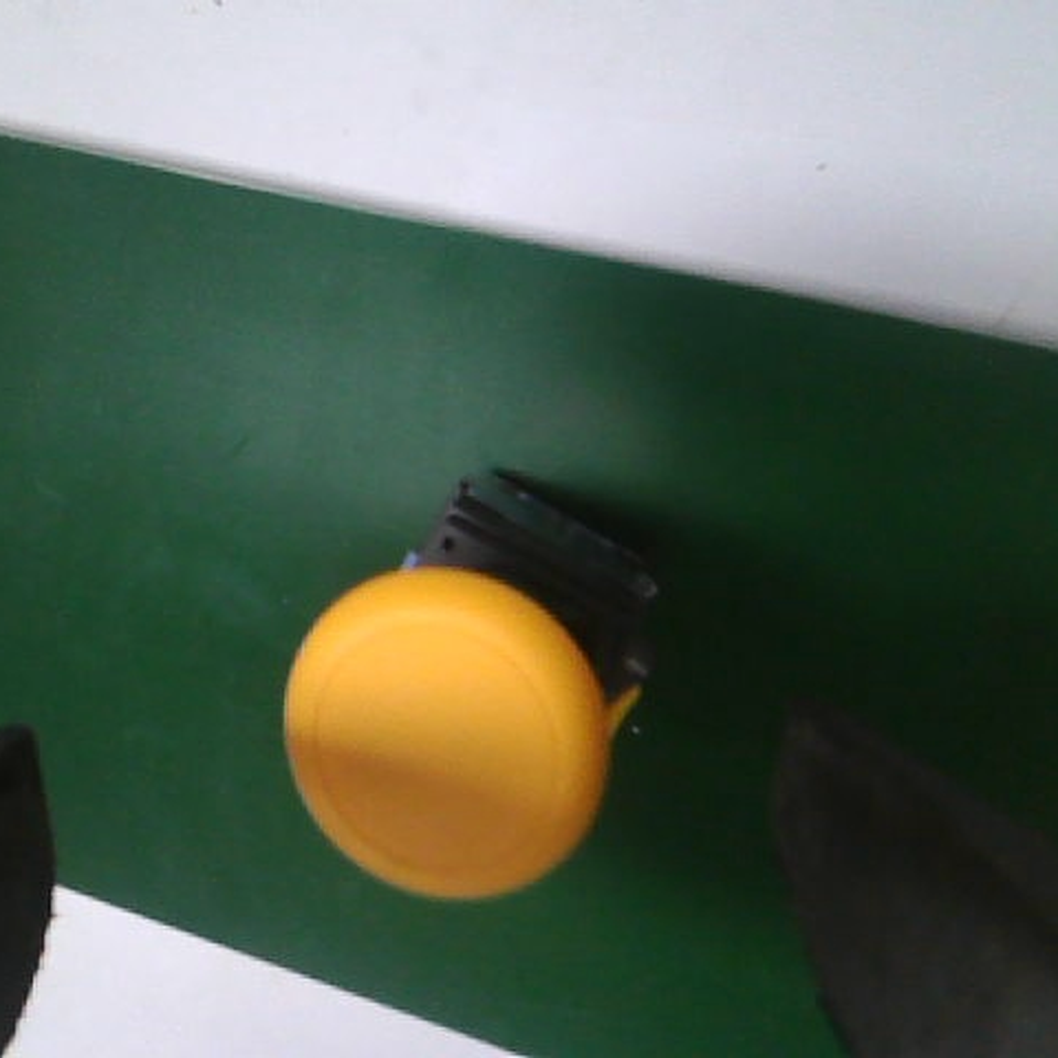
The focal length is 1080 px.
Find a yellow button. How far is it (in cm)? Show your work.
Position in the image: (446, 710)
Edge pixels: (446, 569), (446, 895)
Apparent span = 895 - 569 = 326 px
Physical span ≈ 3.9 cm
Depth = focal length × physical span / apparent span = 1080 × 3.9 / 326 = 12.9 cm
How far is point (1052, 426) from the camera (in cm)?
17.2
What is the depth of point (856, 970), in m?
0.099
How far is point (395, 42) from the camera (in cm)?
23.6
